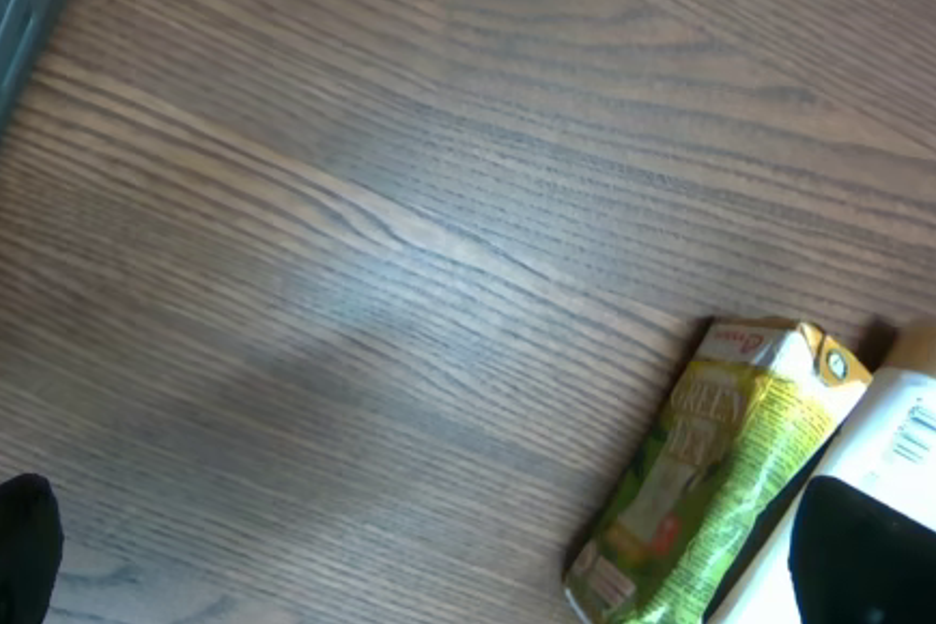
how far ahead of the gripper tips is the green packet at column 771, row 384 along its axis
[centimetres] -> Roughly 13.0 centimetres ahead of the tips.
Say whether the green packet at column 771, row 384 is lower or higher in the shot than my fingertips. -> The green packet at column 771, row 384 is higher in the shot.
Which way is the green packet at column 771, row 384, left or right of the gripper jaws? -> Confirmed: right.
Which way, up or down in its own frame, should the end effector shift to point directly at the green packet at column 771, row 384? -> It's down.
